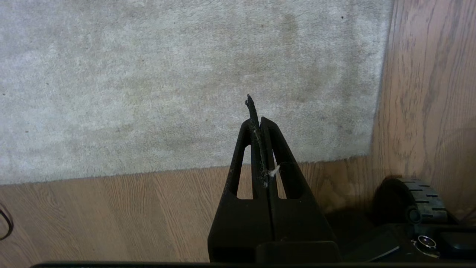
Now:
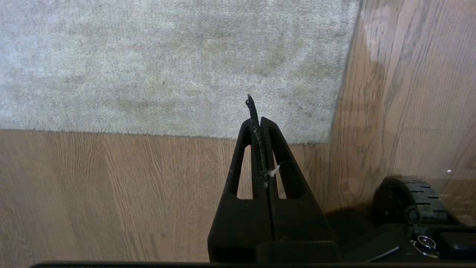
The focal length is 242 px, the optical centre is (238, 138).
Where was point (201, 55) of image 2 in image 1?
[240, 90]
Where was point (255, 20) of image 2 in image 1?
[288, 51]
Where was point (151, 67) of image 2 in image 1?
[194, 108]
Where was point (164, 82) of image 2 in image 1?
[207, 120]
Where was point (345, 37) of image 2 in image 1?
[377, 55]
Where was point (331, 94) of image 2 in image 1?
[369, 109]
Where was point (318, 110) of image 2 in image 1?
[357, 126]
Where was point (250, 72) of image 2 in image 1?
[288, 100]
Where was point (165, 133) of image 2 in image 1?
[211, 165]
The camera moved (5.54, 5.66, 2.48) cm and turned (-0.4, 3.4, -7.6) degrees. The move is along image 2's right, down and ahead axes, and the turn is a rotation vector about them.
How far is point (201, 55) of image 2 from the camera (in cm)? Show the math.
Match in image 1: (240, 90)
Lens distortion: small
With the camera's turn undone = (240, 90) rotated by (0.4, -3.4, 7.6) degrees = (232, 88)
Parallax in y = 88 - 55 = 33 px
Pixels from centre = 88 - 138 = -50 px
Depth = (focal length * move down - pixels from centre * move ahead) / parallax = (242 * 5.66 - (-50) * 2.48) / 33 = (1369.72 - (-124)) / 33 = 1493.72 / 33 = 45.3 cm
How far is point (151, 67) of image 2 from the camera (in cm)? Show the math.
Match in image 1: (194, 108)
Lens distortion: small
With the camera's turn undone = (194, 108) rotated by (0.4, -3.4, 7.6) degrees = (184, 99)
Parallax in x = 184 - 151 = 33 px
Pixels from centre = 184 - 238 = -54 px
Depth = (focal length * move right - pixels from centre * move ahead) / parallax = (242 * 5.54 - (-54) * 2.48) / 33 = (1340.68 - (-133.92)) / 33 = 1474.6 / 33 = 44.7 cm
